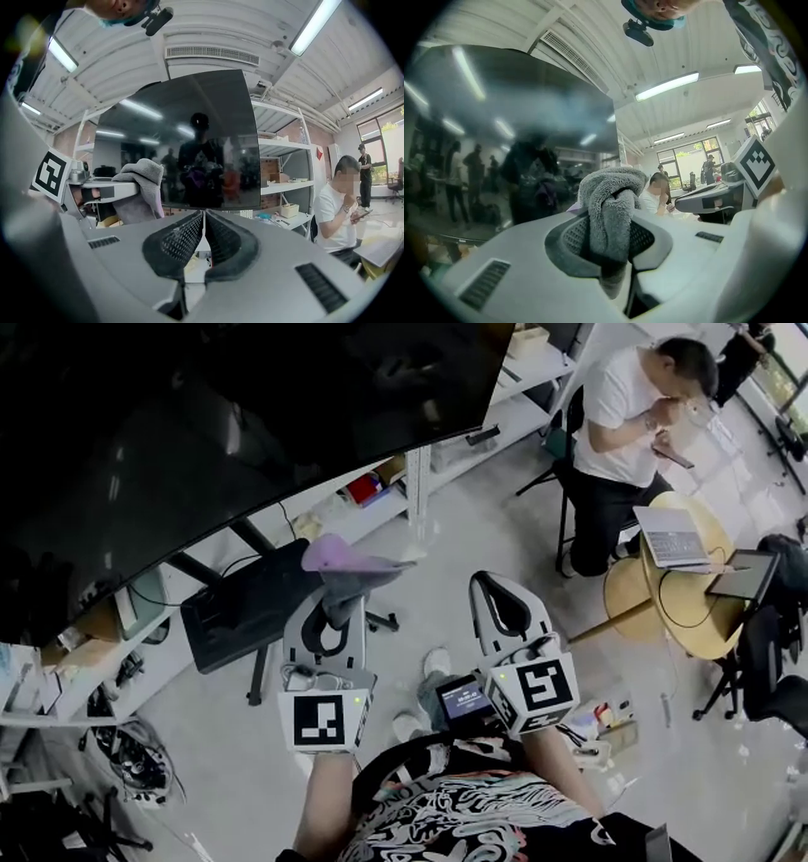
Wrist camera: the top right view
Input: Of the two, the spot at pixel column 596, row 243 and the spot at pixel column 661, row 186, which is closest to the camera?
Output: The spot at pixel column 596, row 243
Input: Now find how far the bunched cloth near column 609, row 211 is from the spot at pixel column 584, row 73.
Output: About 164.2 cm
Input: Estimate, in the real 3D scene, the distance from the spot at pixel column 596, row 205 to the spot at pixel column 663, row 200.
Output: About 121.0 cm
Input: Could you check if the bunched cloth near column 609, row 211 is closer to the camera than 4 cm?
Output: No
